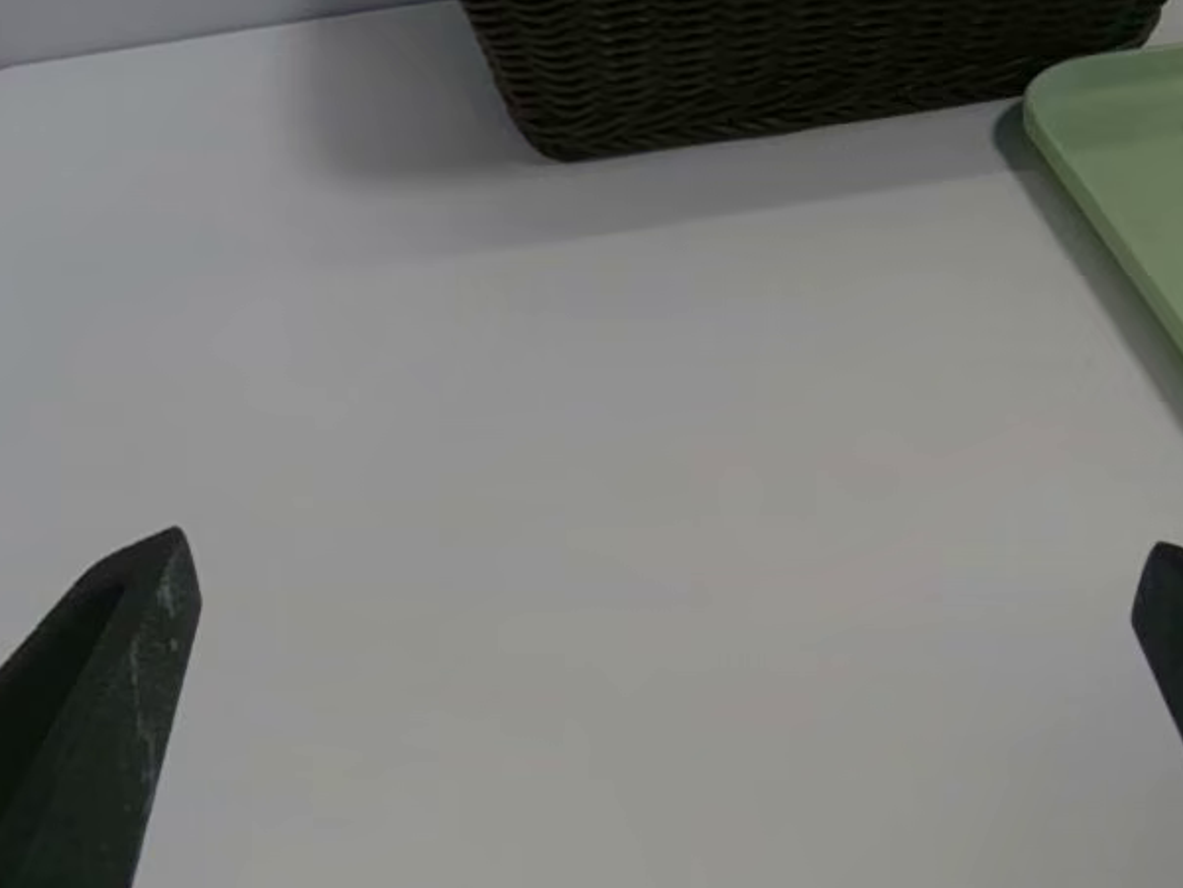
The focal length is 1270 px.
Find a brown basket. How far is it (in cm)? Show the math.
Pixel: (691, 18)
Edges: (475, 28), (1148, 28)
Span in pixels = 1148 - 475 = 673 px
True span: about 24.2 cm
Distance from the camera = focal length * true span / span in pixels = 1270 * 24.2 / 673 = 45.7 cm
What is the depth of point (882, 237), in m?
0.420
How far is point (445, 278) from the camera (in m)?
0.430
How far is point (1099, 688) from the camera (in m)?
0.292
